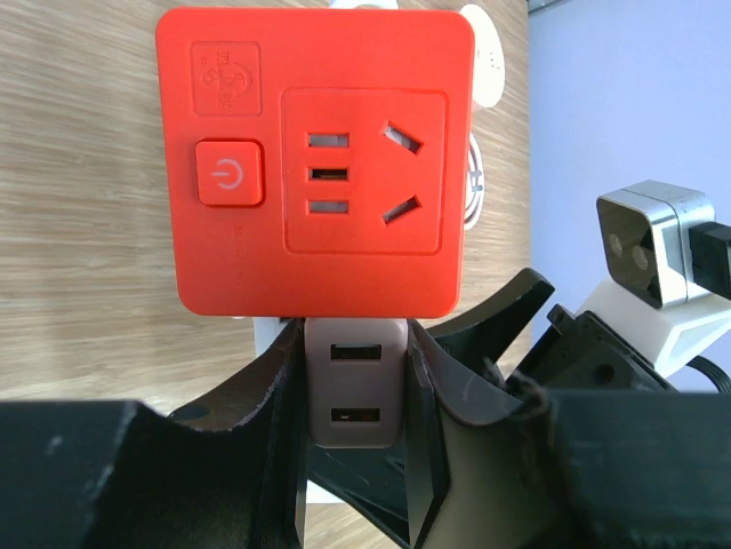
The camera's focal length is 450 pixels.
Pick the farther one: pixel 217,494 or pixel 146,76. pixel 146,76
Quick one: depth of pixel 102,321? (Unit: cm) 23.0 cm
Please report the distance between the lens and pixel 667,357. (Unit: cm) 16.4 cm
Camera distance of pixel 674,208? (Unit: cm) 15.7 cm
What's the length of the vector from pixel 288,527 to pixel 217,494? (Unit: cm) 4.1 cm
Guess how far pixel 288,527 is from the lens. (Unit: cm) 8.8 cm
i need the depth for pixel 713,321
(Unit: cm) 16.2 cm
